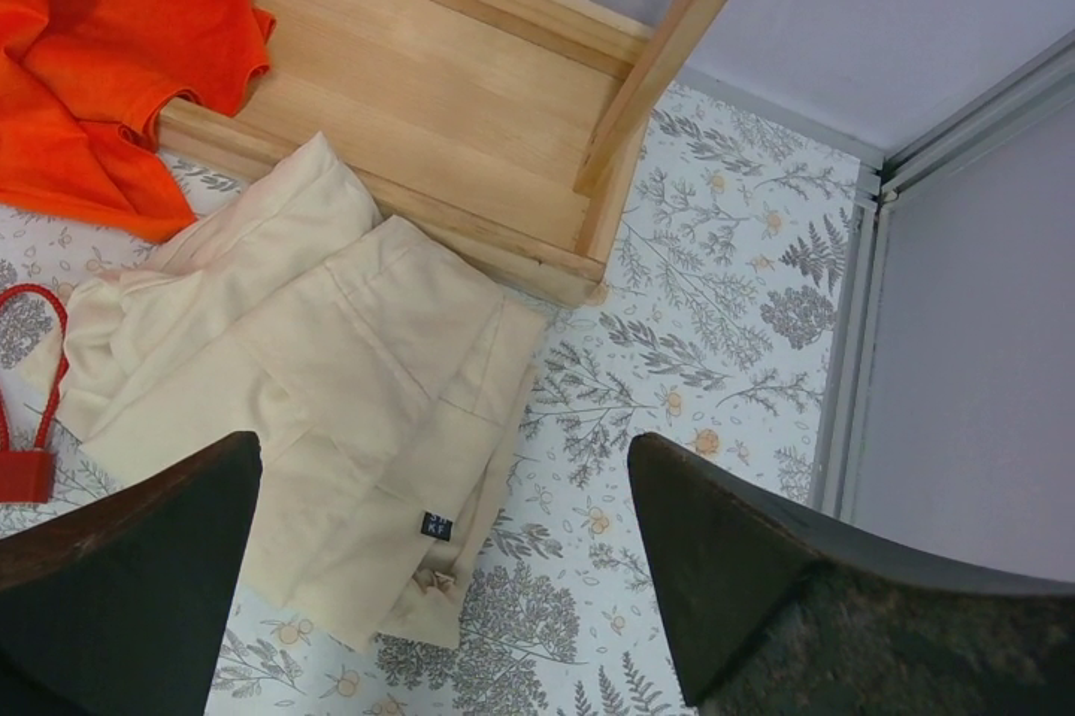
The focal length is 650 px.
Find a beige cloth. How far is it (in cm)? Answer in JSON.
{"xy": [299, 327], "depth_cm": 37.0}
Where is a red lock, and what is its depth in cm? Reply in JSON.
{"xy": [17, 478], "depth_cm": 37.5}
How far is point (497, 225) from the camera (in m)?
0.438
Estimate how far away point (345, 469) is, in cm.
38.0
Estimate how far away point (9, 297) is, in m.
0.411
